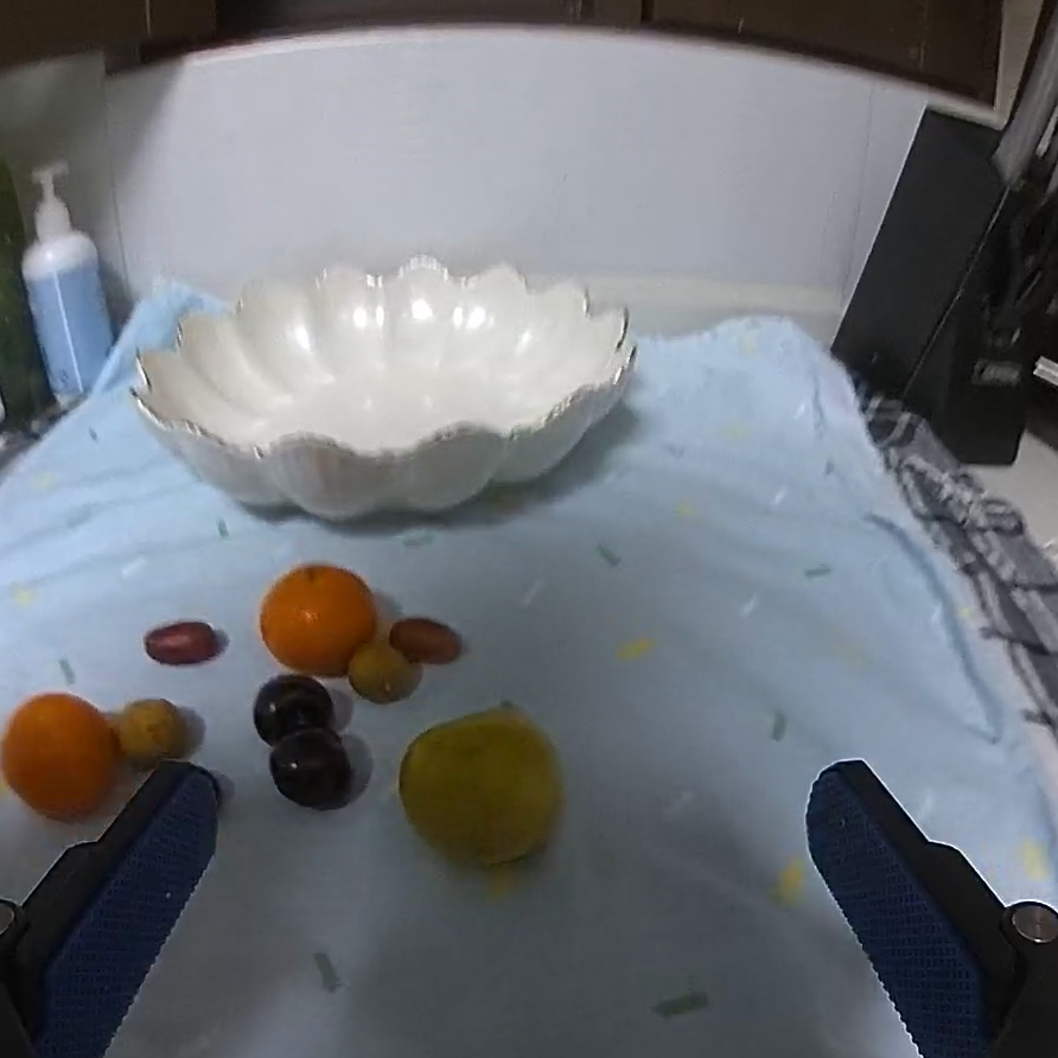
1. If I push the pale-blue terry towel at (737, 682) from its left side, will it move toward the centre or away from the centre of the photo?
A. toward the centre
B. away from the centre
B.
2. Measured horizontally, which side edge of the photo is a longer distance from the pale-blue terry towel at (737, 682): left or right?
A. right
B. left
B.
